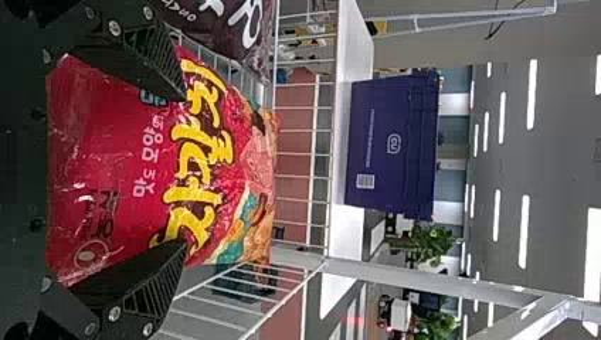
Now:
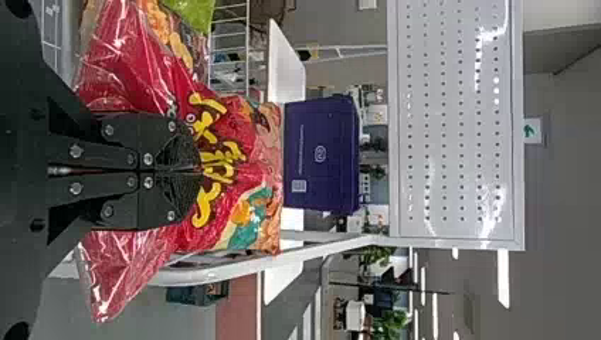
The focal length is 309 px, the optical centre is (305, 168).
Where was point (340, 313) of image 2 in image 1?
[385, 310]
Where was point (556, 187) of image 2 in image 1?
out of view
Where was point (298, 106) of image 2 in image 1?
[367, 86]
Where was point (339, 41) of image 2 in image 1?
[412, 14]
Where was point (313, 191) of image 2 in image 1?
[383, 189]
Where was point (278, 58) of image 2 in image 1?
[348, 27]
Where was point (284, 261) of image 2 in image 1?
out of view
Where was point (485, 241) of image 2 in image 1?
out of view
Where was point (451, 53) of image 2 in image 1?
out of view
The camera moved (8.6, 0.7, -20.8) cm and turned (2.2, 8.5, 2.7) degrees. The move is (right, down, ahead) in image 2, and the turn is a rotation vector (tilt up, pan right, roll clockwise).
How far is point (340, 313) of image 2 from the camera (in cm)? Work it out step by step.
Match in image 1: (385, 310)
Lens distortion: small
Corrected for the turn = (385, 310) rotated by (-2.2, -8.5, -2.7) degrees = (345, 317)
Disparity in x = 345 - 340 = 5 px, too small to triangulate
Depth by eye ~ 737.4 cm
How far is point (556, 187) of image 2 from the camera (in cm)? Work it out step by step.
Match in image 1: out of view, so can't triangulate
Depth by eye ~ 252.0 cm
